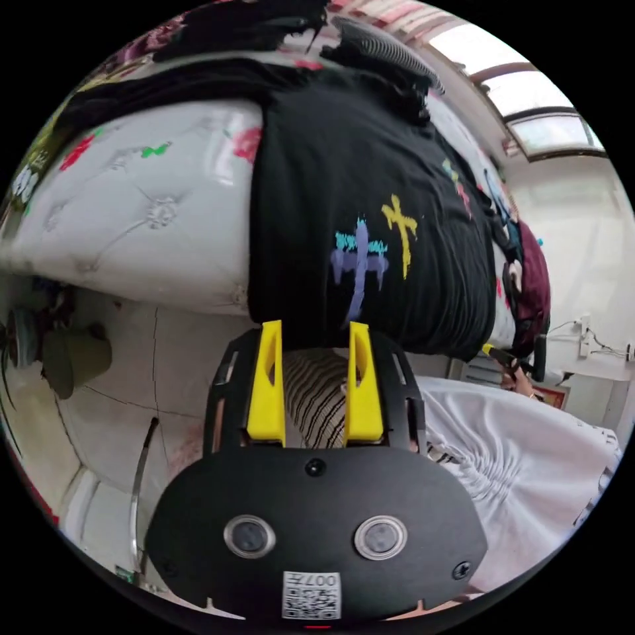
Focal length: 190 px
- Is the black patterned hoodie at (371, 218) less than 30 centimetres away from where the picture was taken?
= yes
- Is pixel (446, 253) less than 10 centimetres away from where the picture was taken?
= no
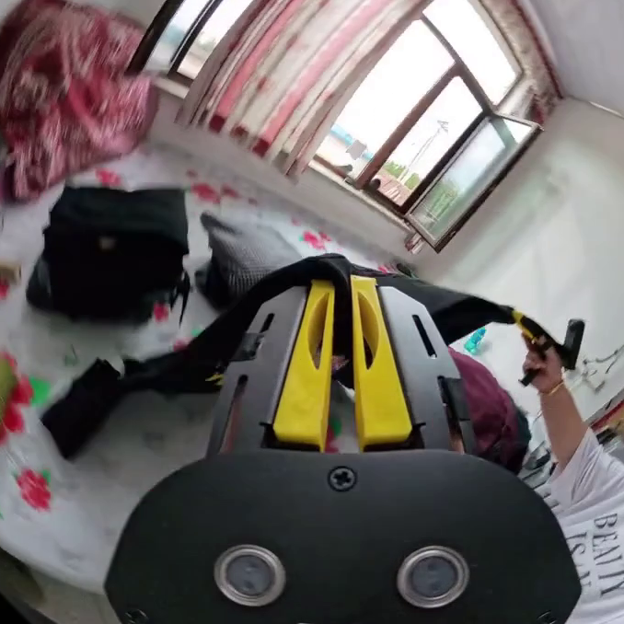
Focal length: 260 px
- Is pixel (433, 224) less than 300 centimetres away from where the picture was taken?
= yes
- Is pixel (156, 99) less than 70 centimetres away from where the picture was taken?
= no
